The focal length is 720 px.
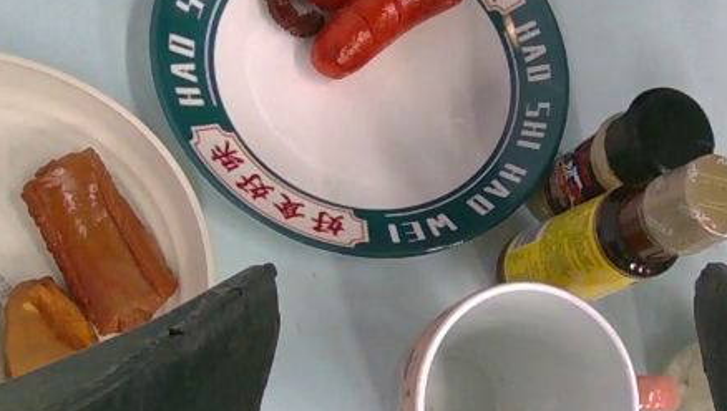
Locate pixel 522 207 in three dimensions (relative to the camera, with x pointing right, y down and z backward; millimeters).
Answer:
(82, 1, -363)

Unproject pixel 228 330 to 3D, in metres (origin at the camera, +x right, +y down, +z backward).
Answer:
(-0.022, 0.021, -0.126)

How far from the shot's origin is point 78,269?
0.990 feet

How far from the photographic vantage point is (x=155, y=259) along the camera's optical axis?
313 millimetres

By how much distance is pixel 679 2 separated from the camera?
1.370 feet

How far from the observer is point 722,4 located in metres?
0.42

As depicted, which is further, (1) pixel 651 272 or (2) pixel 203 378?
(1) pixel 651 272

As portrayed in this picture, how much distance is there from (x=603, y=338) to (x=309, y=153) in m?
0.16

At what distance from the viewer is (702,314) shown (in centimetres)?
13.4

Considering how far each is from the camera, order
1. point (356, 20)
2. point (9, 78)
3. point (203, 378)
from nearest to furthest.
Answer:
point (203, 378) < point (9, 78) < point (356, 20)

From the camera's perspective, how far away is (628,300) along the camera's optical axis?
360 mm

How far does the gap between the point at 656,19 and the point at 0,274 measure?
363 millimetres

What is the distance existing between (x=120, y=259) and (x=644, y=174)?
0.21 meters

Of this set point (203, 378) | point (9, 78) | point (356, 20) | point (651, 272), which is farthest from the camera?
point (356, 20)

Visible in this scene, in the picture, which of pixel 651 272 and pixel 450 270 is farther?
pixel 450 270

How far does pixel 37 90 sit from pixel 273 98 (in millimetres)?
95

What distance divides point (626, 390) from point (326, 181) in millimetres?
166

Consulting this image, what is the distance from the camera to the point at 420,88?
1.191 ft

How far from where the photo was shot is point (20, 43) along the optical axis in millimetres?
340

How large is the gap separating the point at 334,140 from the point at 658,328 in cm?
19.4

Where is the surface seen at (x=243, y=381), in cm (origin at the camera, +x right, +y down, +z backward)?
(-2.1, 3.1, -13.3)

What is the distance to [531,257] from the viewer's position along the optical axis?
30.8 centimetres

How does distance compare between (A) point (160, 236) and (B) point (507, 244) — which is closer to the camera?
(A) point (160, 236)
